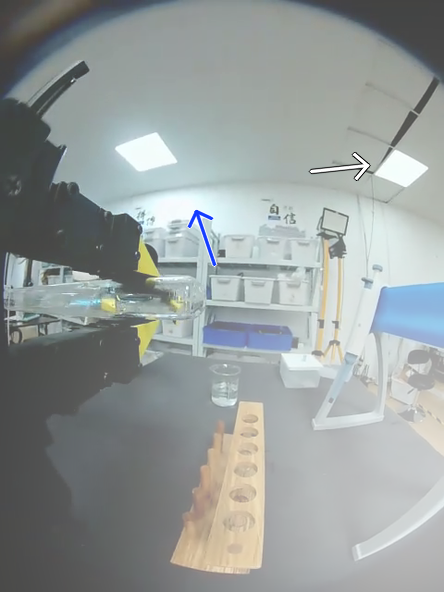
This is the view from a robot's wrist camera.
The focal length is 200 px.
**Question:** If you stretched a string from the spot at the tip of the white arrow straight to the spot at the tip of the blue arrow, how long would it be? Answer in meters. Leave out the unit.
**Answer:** 2.36

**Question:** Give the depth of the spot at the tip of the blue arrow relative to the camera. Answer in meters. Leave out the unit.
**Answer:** 2.49

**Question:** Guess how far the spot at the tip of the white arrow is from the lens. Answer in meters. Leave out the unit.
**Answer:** 1.41

